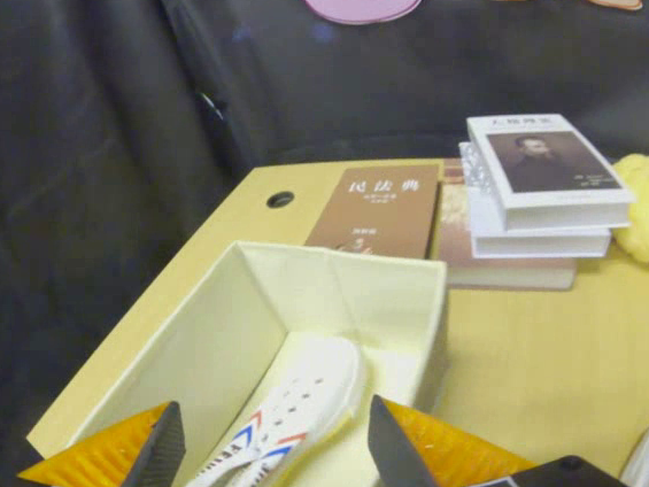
**Question:** Can you tell how far the storage box seen at 339,296 is from the camera (metres)? Answer in JSON.
**Answer:** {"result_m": 0.322}

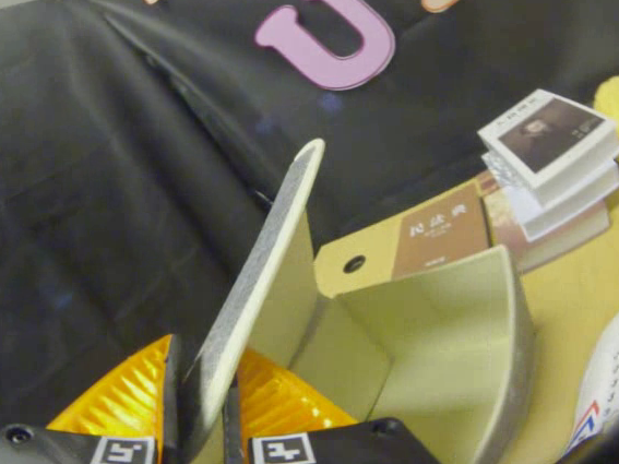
**Question:** Can you tell how far the spot at 487,225 is from the camera (metres)? Answer in JSON.
**Answer:** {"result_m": 0.520}

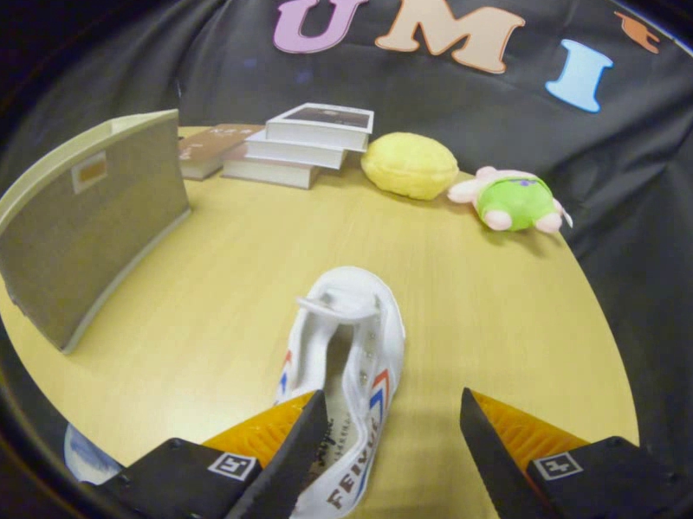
**Question:** Can you tell how far the green plush toy seen at 514,200 is from the camera (metres)? Answer in JSON.
**Answer:** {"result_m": 0.375}

